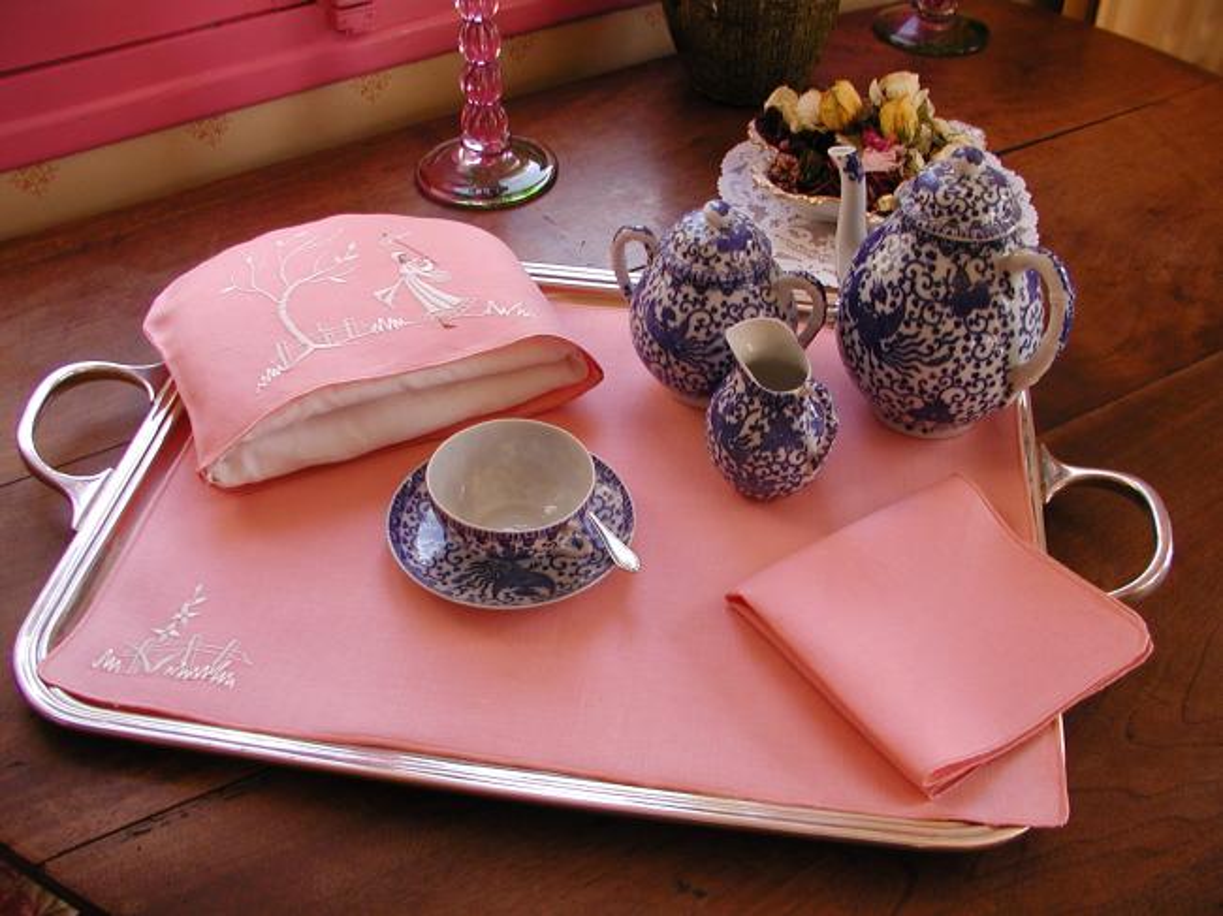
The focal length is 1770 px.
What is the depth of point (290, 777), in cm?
89.6
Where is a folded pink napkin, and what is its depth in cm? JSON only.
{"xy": [943, 631], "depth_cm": 93.0}
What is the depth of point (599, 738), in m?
0.90
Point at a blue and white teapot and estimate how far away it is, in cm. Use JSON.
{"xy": [943, 294], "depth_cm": 98.6}
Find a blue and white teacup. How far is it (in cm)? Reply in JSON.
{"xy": [514, 488], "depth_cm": 101.9}
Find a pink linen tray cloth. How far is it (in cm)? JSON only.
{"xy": [561, 661], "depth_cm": 93.8}
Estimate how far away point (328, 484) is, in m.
1.04
